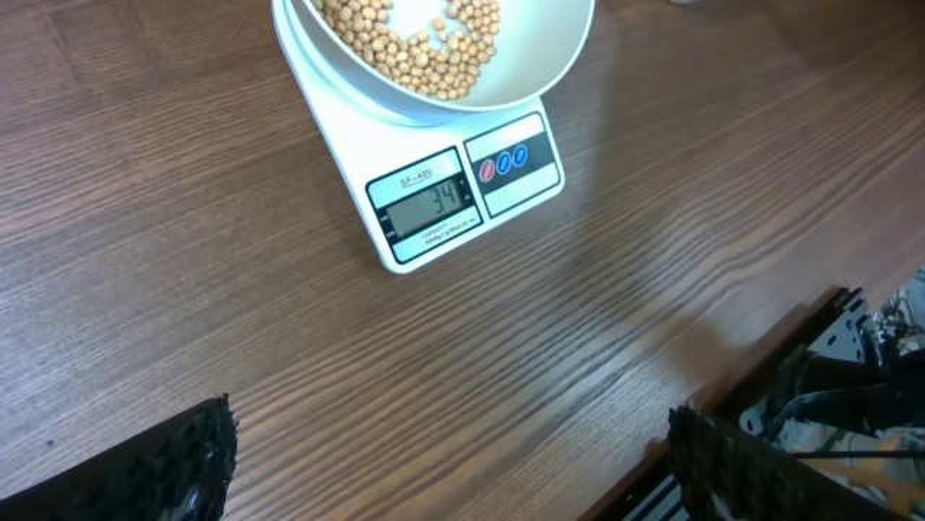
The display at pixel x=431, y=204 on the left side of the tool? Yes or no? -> Yes
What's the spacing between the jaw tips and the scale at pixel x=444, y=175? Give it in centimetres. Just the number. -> 22.5
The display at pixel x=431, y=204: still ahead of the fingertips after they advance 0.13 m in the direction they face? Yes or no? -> Yes
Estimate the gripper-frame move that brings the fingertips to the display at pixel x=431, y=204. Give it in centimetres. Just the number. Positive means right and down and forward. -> (-2.0, 2.7, 21.4)
